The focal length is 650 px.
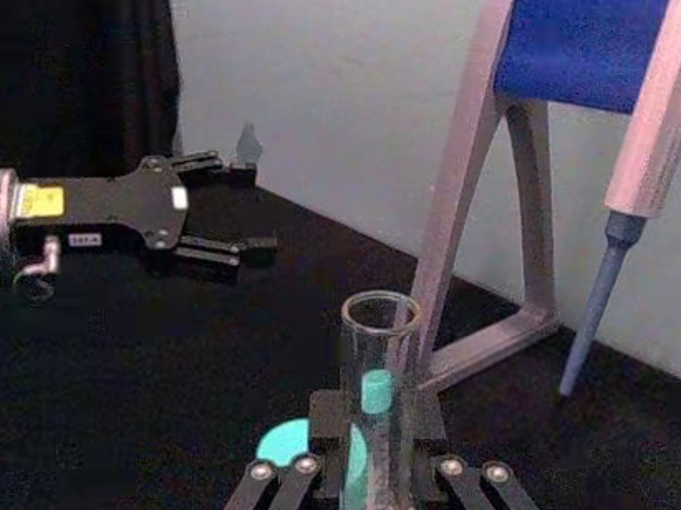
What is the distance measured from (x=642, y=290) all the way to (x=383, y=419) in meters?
0.403

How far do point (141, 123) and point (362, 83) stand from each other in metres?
0.470

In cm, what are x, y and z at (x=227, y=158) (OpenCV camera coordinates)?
(-16.4, -14.2, 94.4)

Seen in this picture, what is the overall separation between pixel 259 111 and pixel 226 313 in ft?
1.239

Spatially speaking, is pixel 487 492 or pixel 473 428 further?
pixel 473 428

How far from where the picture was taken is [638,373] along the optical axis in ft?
1.564

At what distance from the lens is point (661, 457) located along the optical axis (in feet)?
1.295

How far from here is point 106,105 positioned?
3.287 ft

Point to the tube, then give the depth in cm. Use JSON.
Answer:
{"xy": [380, 411], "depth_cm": 14.1}

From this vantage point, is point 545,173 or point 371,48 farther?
point 371,48

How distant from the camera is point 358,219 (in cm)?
73.8

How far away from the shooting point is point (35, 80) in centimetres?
92.6

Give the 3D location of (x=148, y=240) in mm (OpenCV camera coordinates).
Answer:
(-110, -8, 374)

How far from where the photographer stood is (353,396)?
0.467 ft

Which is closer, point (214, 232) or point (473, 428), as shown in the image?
point (473, 428)

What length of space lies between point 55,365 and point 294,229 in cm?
32.0

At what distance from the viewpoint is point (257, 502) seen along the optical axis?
13.2 centimetres

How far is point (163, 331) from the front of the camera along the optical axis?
1.720ft
